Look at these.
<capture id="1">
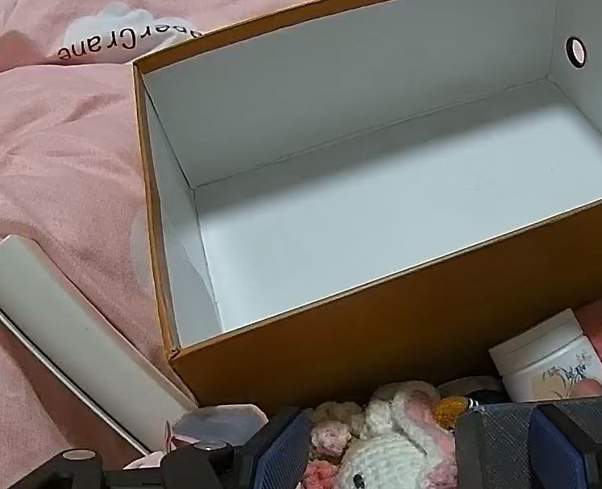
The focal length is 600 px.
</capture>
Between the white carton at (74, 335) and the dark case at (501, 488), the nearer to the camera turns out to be the dark case.
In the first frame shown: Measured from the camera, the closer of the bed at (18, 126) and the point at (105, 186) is the point at (105, 186).
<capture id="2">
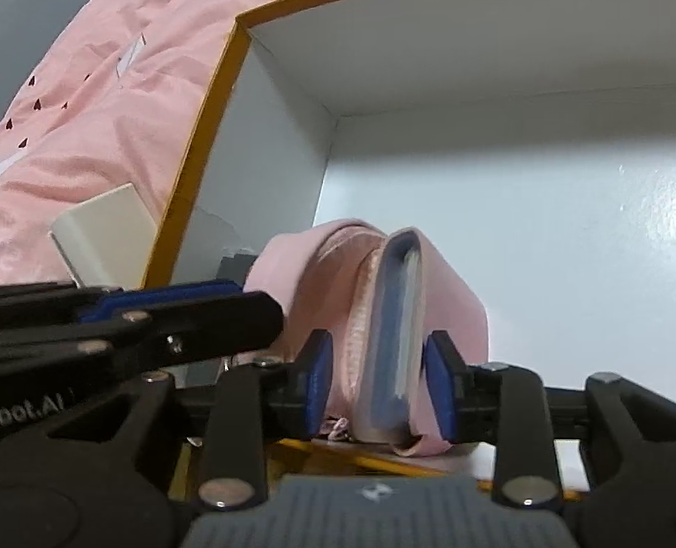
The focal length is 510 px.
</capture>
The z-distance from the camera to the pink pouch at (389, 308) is 15.0cm.
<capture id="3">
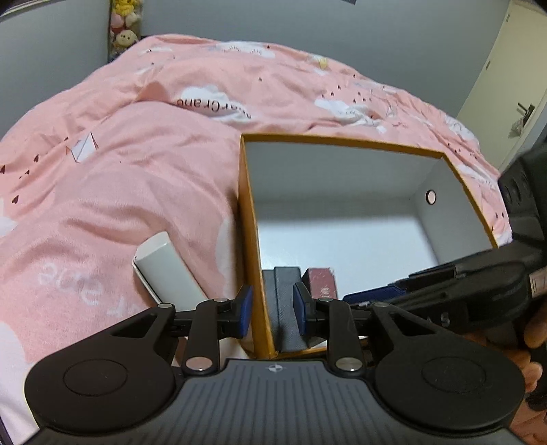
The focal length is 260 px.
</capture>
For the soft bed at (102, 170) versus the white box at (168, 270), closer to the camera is the white box.
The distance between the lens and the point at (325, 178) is 31.7cm.
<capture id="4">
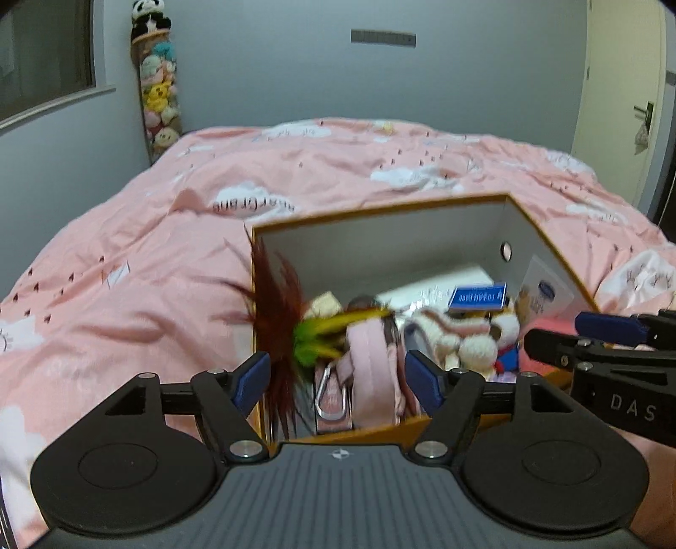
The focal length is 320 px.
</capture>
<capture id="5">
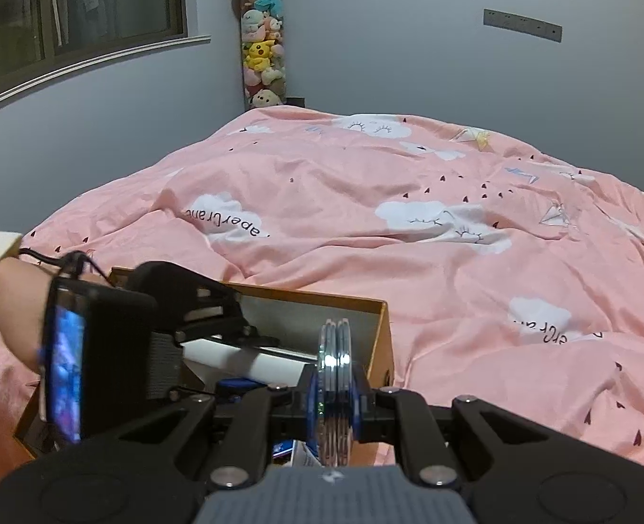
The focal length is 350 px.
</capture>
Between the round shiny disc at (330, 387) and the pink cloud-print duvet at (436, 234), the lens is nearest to the round shiny disc.
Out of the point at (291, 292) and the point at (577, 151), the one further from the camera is the point at (577, 151).
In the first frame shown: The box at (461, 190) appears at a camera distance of 37.6cm.
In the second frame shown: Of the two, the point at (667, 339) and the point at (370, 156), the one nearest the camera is the point at (667, 339).
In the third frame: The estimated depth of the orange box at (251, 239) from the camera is 20.7cm.
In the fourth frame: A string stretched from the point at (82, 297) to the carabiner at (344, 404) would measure 41.1cm.
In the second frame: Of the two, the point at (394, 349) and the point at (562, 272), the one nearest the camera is the point at (394, 349).
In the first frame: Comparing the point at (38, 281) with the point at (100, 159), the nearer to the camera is the point at (38, 281).
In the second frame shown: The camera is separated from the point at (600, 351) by 21.2cm.
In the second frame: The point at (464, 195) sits 27.9cm from the camera.
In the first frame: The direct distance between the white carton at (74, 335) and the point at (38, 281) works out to 2.8cm.
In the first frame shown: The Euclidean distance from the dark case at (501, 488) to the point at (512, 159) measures 28.5cm.
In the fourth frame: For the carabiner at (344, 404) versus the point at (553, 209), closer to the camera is the carabiner at (344, 404).
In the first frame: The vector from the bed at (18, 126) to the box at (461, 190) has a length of 31.9cm.
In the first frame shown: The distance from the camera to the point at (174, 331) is 22.8cm.
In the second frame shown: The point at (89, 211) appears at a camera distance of 26.0cm.
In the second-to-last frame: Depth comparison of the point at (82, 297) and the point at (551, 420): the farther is the point at (82, 297).
